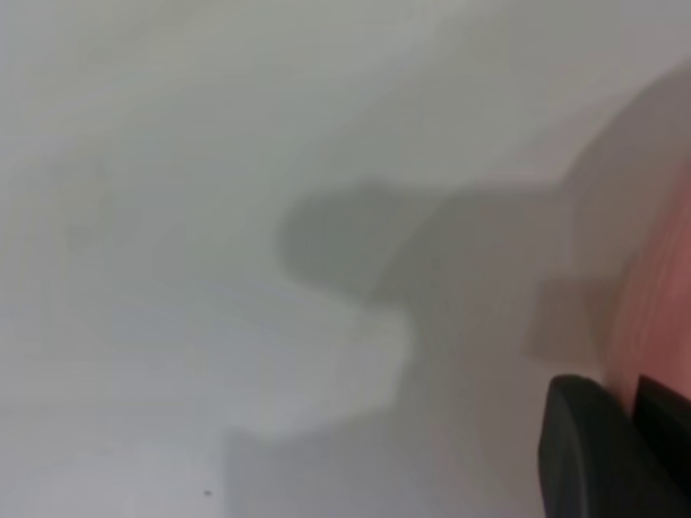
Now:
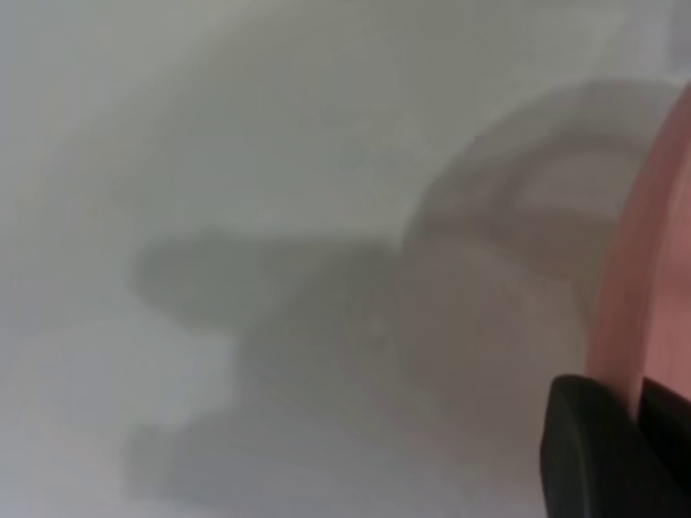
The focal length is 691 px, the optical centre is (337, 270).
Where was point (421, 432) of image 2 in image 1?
out of view
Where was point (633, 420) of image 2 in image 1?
on the gripper
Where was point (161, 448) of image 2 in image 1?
out of view
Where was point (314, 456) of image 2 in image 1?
out of view
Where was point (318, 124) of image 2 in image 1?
out of view
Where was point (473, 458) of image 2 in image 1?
out of view
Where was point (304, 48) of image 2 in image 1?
out of view
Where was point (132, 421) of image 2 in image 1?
out of view
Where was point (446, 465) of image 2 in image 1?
out of view
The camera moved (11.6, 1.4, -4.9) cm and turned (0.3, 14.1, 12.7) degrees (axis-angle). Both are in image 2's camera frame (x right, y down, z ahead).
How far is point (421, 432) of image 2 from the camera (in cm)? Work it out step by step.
In image 1: out of view, so can't triangulate
Estimated depth ≈ 25.6 cm
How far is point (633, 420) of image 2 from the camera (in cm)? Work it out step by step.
In image 1: it moves with the camera, so can't triangulate
Estimated depth ≈ 10.7 cm
